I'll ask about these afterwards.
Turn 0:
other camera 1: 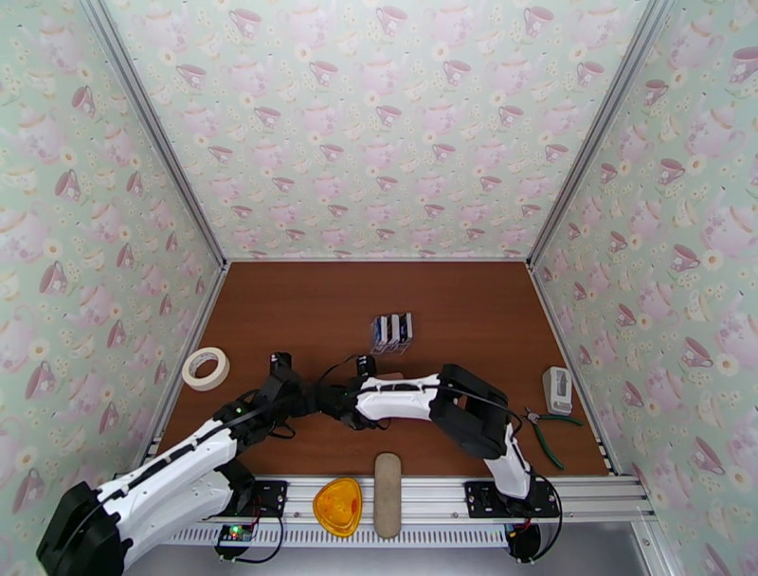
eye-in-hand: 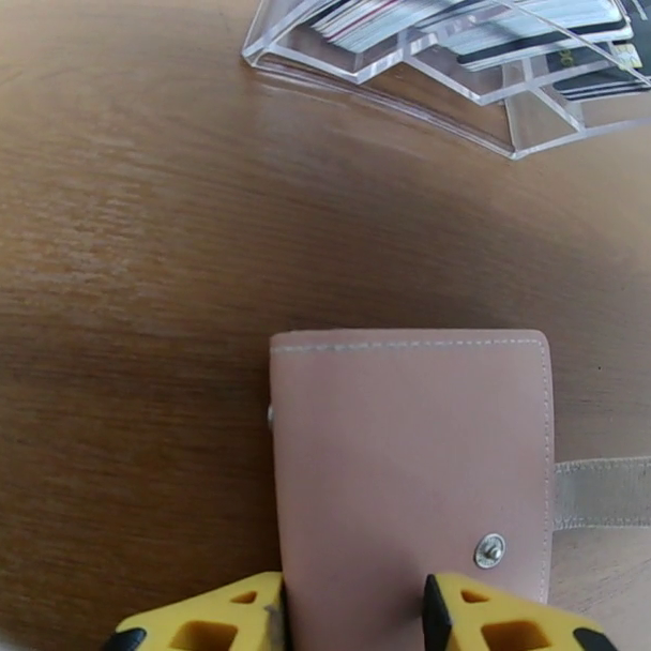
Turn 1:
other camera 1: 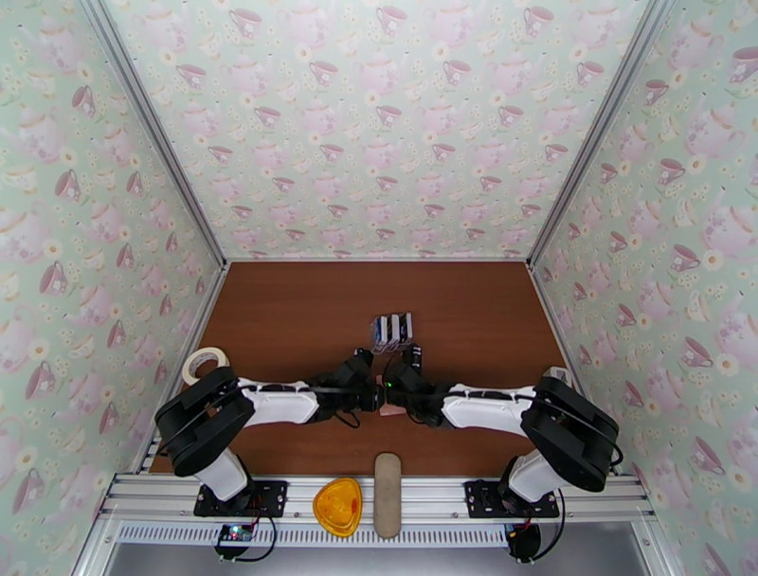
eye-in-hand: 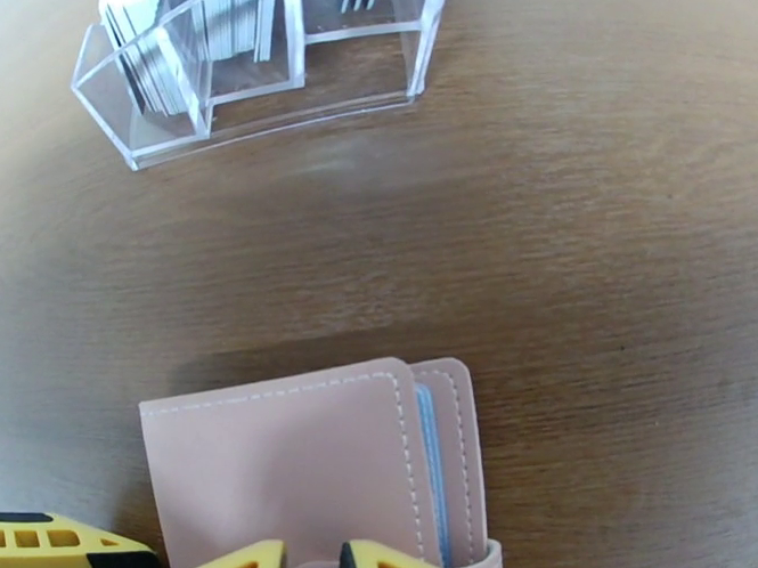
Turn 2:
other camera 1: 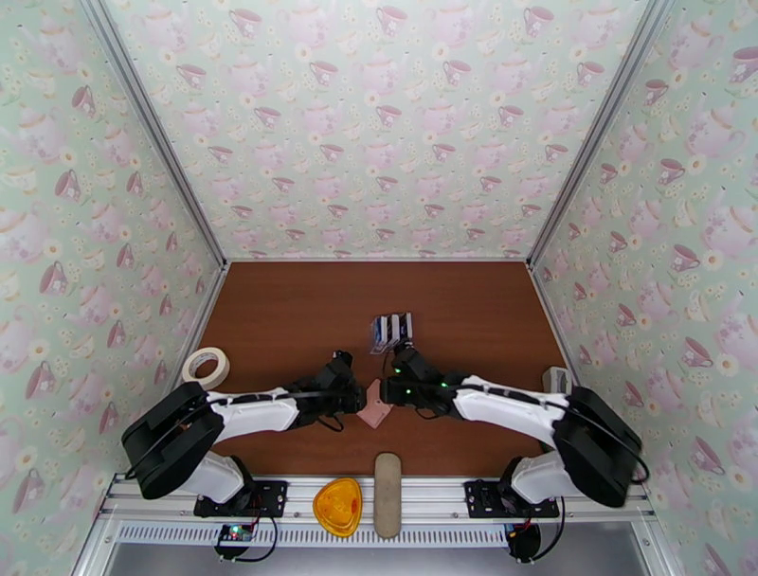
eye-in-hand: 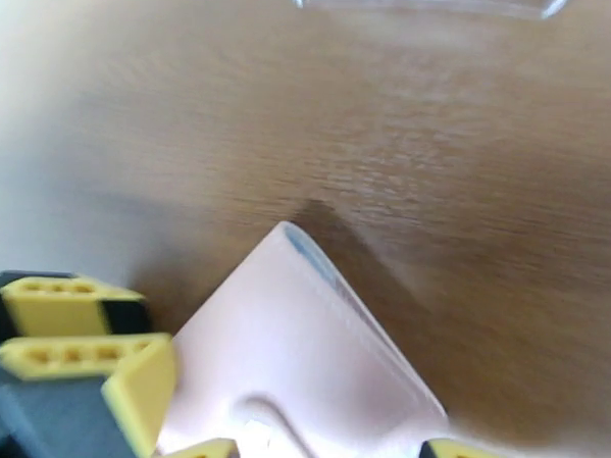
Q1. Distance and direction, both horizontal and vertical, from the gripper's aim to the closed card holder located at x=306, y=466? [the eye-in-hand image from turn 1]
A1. left by 8 millimeters, up by 15 millimeters

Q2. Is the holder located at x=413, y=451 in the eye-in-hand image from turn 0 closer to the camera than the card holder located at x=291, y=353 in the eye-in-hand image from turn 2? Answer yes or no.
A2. yes

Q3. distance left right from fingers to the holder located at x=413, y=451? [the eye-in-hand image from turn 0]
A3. right by 6 millimeters

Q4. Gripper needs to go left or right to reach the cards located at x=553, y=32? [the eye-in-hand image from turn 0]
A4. right

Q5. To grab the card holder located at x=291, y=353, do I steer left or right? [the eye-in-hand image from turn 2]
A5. left

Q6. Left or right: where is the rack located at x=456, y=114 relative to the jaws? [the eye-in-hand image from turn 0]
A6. right

